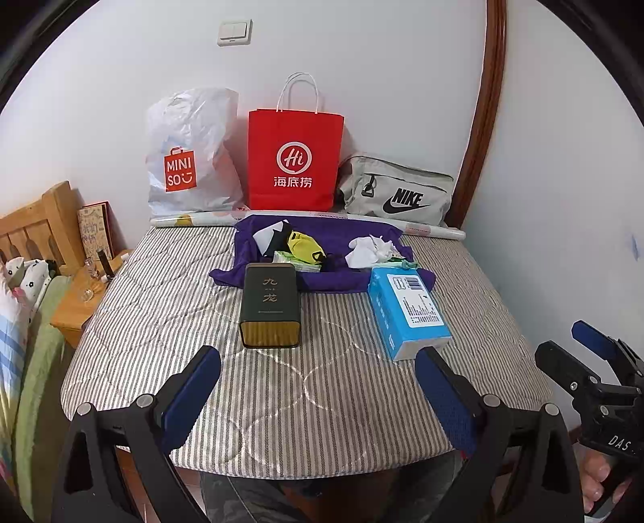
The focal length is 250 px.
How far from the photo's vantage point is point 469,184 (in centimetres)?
72.3

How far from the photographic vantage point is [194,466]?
19.9 cm

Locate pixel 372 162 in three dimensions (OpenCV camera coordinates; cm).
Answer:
(14.7, -31.3, 59.8)

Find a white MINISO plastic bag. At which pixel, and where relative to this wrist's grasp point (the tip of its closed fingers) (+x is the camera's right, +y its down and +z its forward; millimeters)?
(189, 161), offset (-289, -301, 328)

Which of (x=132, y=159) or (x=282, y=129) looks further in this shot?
(x=132, y=159)

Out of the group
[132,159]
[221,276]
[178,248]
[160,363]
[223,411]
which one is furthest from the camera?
[132,159]

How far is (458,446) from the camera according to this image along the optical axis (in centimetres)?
6.2

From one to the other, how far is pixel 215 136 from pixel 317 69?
33.8 cm

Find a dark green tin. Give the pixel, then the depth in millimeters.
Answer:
(271, 308), 319 millimeters

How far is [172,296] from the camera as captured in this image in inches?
15.22

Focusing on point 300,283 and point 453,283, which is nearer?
point 300,283

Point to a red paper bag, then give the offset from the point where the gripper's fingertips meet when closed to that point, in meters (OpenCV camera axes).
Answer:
[294,161], offset (-0.057, -0.324, 0.426)

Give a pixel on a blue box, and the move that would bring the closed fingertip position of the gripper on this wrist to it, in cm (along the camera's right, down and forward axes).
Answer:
(407, 310), offset (13.3, 1.1, 21.9)

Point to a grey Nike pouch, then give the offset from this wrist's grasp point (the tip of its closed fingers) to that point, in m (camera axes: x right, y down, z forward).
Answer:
(399, 193), offset (0.219, -0.266, 0.483)

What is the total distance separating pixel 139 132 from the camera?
1.643 feet

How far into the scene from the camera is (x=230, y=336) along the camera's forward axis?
0.347 m

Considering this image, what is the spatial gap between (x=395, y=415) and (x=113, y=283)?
0.566 meters

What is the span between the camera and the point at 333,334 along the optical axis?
0.376m

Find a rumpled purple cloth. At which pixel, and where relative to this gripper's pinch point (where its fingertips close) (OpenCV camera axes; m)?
[334, 237], offset (0.040, -0.132, 0.445)

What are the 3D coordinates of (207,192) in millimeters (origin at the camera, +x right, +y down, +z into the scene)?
(-262, -206, 519)

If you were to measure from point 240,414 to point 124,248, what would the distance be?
0.862 metres

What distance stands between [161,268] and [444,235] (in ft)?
2.425

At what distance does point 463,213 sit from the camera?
2.598 feet
